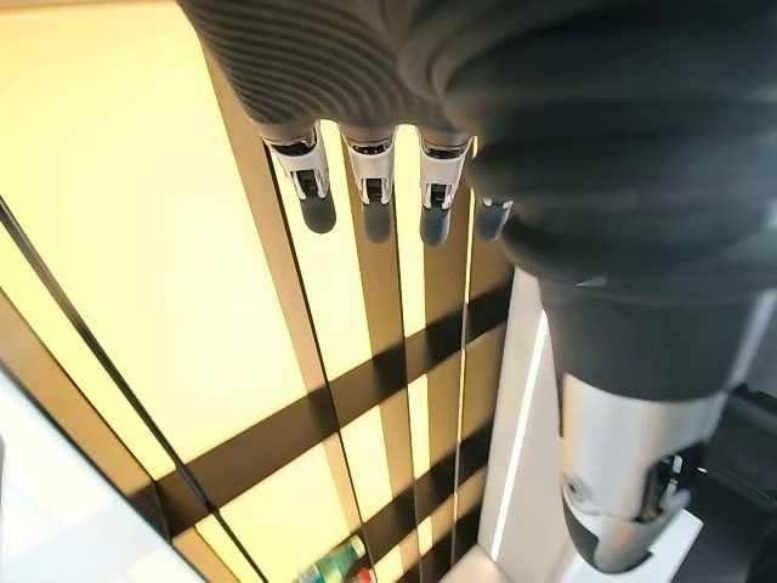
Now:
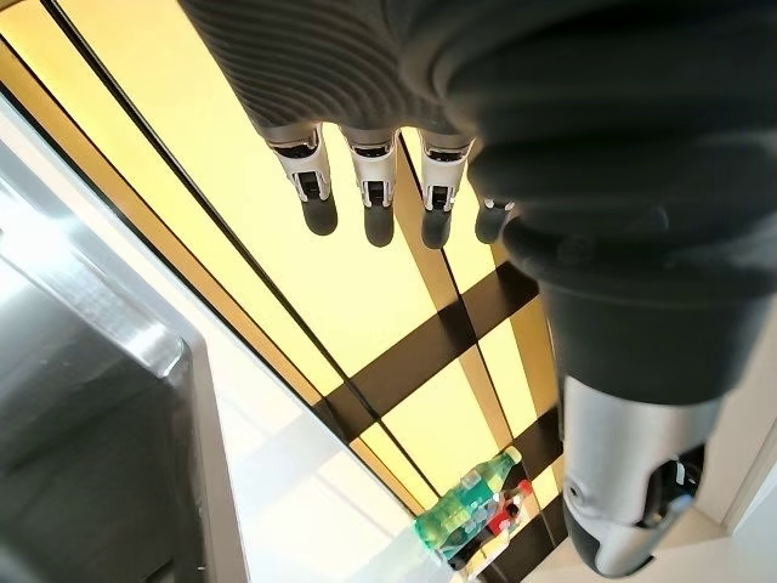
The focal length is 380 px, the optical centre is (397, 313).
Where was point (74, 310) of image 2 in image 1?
out of view
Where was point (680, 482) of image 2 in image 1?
on the gripper
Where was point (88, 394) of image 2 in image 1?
out of view
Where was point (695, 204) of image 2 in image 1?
on the gripper
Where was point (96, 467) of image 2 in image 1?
out of view
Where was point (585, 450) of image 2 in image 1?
on the gripper
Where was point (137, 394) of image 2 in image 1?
out of view
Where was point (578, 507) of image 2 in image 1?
on the gripper
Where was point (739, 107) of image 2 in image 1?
on the gripper
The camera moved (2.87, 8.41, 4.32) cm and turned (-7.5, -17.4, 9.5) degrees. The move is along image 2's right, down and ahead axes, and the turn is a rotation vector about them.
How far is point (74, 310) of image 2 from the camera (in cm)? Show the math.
In image 1: out of view, so can't triangulate
Estimated depth ≈ 28.4 cm
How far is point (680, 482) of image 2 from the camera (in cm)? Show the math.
In image 1: it moves with the camera, so can't triangulate
Estimated depth ≈ 8.5 cm
